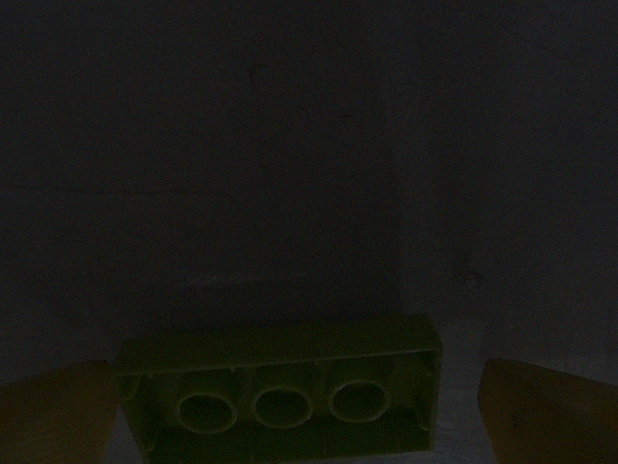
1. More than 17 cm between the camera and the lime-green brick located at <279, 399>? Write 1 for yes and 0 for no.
0
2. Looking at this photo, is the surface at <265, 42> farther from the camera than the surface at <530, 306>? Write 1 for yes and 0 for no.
0
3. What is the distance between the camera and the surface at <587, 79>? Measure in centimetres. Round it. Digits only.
7
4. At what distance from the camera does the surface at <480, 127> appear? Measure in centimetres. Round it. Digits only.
7
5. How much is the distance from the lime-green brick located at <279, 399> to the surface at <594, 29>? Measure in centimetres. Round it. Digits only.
9
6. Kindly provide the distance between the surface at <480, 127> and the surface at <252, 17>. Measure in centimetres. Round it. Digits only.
4
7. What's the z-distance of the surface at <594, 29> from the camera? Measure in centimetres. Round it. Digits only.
7
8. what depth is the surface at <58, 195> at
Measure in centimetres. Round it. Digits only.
8
